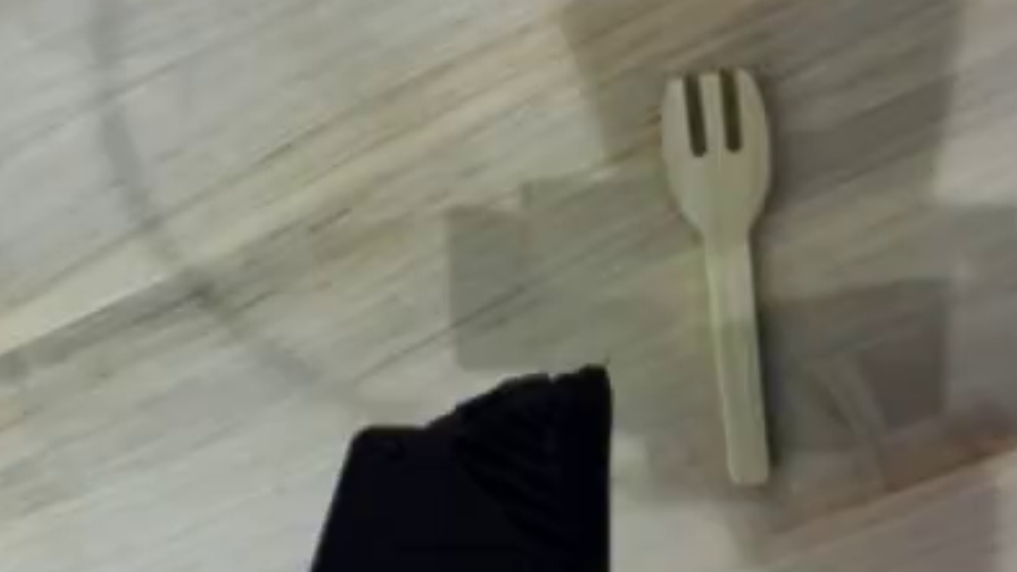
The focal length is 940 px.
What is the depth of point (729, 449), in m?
0.259
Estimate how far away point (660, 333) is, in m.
0.250
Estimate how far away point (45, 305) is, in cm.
25.2
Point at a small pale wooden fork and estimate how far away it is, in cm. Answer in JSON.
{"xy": [714, 119], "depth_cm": 22.6}
